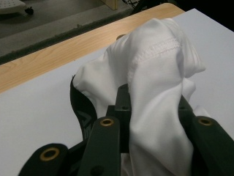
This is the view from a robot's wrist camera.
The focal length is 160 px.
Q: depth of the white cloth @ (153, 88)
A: About 80 mm
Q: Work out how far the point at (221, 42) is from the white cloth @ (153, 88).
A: About 403 mm
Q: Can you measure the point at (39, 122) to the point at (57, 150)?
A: About 224 mm
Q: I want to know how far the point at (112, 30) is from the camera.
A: About 433 mm
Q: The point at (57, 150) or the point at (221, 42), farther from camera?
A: The point at (221, 42)
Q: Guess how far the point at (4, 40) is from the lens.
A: About 1299 mm
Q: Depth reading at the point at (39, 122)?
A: About 264 mm
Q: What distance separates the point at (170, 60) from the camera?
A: About 80 mm
